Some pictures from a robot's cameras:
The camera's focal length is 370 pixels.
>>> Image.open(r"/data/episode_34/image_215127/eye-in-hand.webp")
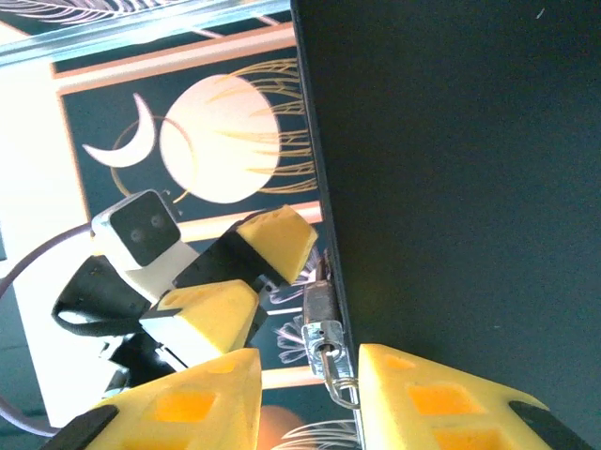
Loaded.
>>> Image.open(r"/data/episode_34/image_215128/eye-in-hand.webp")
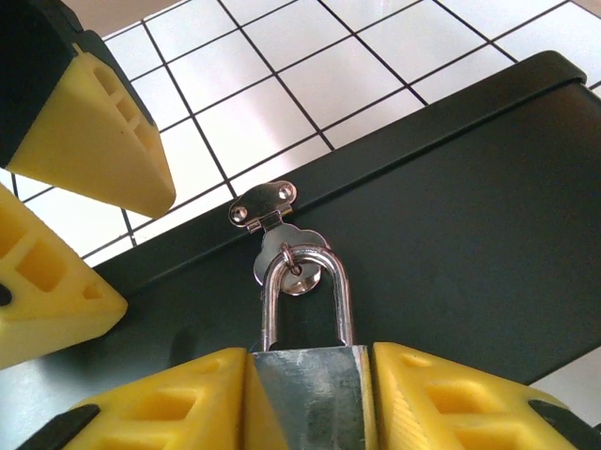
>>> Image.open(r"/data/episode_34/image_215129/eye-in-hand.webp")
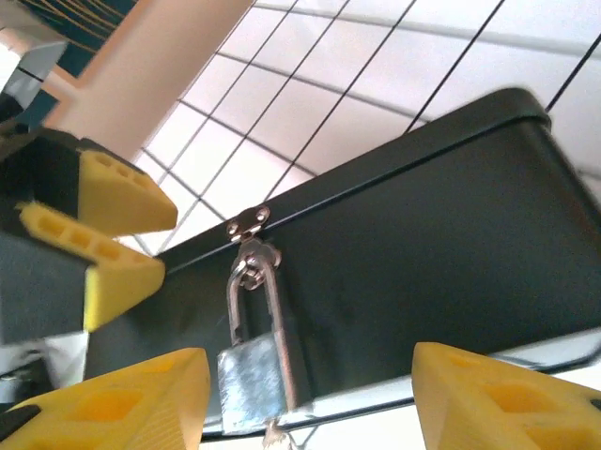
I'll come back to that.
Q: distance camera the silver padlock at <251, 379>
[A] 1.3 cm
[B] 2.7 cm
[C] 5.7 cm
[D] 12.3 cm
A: [D] 12.3 cm
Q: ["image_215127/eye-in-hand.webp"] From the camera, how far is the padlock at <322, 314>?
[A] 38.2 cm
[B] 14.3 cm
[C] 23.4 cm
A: [B] 14.3 cm
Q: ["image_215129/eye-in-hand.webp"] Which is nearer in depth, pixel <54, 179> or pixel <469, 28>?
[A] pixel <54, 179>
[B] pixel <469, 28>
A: [A] pixel <54, 179>
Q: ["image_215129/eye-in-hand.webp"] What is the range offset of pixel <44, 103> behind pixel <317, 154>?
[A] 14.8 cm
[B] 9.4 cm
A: [A] 14.8 cm
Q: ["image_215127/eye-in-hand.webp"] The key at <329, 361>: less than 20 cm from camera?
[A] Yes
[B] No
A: [A] Yes
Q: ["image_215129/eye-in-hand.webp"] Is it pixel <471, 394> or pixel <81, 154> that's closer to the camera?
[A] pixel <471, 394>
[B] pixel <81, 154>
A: [A] pixel <471, 394>
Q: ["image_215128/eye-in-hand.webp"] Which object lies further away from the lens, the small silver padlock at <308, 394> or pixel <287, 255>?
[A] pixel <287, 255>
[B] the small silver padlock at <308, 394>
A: [A] pixel <287, 255>
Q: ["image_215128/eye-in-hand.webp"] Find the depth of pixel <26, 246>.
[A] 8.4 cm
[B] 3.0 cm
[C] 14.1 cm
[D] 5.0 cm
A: [A] 8.4 cm
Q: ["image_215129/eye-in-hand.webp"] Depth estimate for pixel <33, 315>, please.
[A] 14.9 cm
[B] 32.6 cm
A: [A] 14.9 cm
